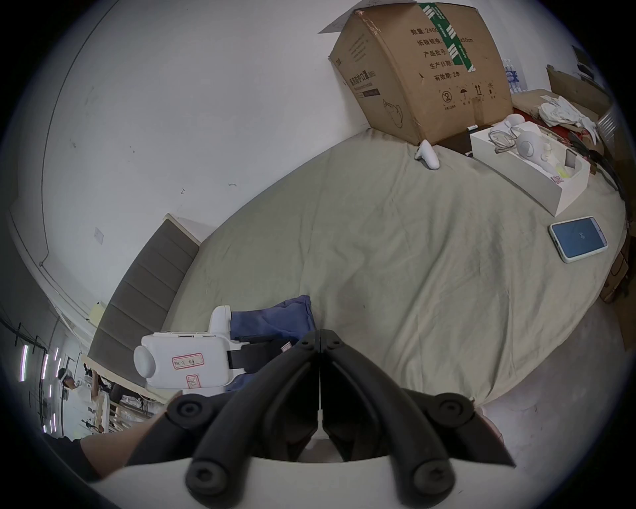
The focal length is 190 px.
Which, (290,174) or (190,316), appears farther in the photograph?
(290,174)

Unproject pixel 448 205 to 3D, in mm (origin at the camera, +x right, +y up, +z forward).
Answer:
(255, 97, 304)

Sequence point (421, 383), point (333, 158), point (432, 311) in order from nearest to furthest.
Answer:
1. point (421, 383)
2. point (432, 311)
3. point (333, 158)

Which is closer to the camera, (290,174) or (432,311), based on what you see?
(432,311)

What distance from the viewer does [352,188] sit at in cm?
53.4

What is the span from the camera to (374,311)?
0.882 feet

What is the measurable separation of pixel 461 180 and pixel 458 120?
1.070 feet

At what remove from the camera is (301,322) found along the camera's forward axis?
0.967ft

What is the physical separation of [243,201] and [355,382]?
51.95 inches

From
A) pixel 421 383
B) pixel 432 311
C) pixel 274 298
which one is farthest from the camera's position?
pixel 274 298

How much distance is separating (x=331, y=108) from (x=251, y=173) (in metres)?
0.629

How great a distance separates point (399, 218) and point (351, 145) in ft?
2.183

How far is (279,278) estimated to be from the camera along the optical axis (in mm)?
447

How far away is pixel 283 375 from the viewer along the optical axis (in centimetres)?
6.5

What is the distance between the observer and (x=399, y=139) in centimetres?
61.3

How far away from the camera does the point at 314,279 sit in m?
0.378

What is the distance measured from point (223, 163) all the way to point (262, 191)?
0.322 m

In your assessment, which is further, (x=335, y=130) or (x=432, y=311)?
(x=335, y=130)

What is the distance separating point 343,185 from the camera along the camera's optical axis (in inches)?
22.75

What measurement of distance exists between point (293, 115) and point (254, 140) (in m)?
0.272

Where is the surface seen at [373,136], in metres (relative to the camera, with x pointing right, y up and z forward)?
(0.269, 0.568, 0.766)

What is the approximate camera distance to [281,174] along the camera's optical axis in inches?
43.44

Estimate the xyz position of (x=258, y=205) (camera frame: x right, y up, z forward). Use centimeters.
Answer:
(-32.7, 27.1, 97.5)
